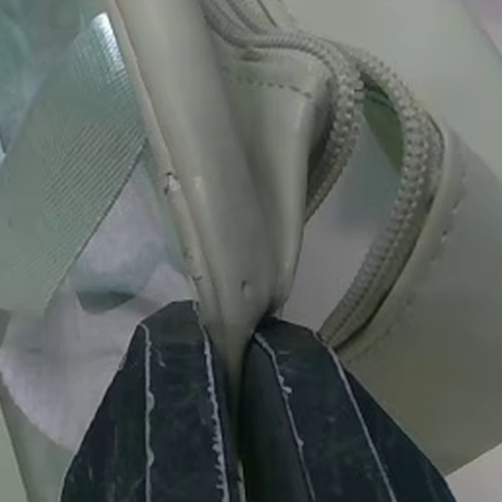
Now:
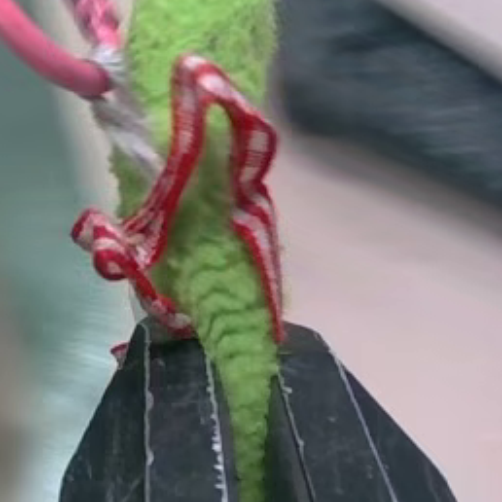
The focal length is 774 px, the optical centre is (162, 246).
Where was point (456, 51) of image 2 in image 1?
out of view
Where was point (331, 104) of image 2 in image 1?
out of view
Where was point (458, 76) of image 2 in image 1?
out of view
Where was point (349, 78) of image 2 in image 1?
out of view
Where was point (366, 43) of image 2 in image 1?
out of view
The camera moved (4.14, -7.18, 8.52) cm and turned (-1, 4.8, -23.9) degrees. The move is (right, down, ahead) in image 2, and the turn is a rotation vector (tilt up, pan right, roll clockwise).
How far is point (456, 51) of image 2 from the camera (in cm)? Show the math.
Same point in image 1: out of view, so can't triangulate
Depth ~ 38.9 cm
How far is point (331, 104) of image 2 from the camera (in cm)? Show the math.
Same point in image 1: out of view, so can't triangulate
Depth ~ 31.8 cm
